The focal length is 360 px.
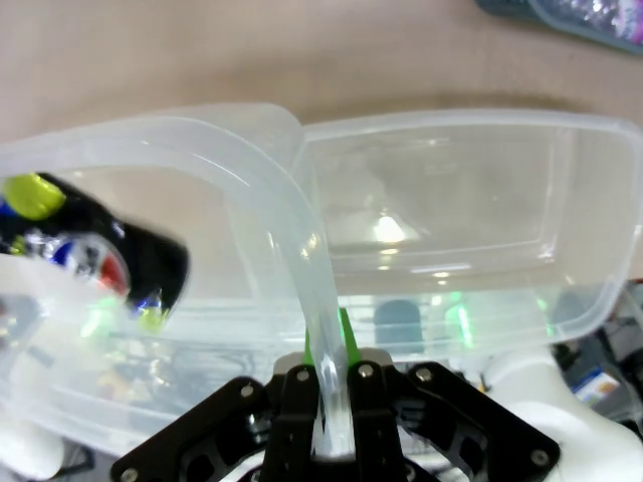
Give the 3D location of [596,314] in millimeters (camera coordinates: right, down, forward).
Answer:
(262, 63, 274)

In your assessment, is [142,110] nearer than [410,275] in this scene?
Yes

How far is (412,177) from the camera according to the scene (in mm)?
322

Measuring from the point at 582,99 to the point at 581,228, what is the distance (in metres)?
0.14

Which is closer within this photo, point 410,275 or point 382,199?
point 382,199

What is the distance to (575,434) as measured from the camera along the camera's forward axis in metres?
0.31

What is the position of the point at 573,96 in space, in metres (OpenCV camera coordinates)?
(0.232, -0.140, 0.258)

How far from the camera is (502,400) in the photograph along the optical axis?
15.40 inches

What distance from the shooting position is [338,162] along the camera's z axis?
320 mm

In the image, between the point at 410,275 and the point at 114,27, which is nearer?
the point at 114,27

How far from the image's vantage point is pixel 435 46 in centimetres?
25.5

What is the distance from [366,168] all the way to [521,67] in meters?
0.17

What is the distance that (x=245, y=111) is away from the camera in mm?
296

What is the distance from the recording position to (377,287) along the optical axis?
0.40 meters

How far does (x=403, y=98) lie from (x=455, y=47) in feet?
0.21

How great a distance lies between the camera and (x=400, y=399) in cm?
10.2

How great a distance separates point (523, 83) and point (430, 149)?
0.11 meters

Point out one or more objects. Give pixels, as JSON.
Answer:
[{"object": "basket", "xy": [91, 256]}]
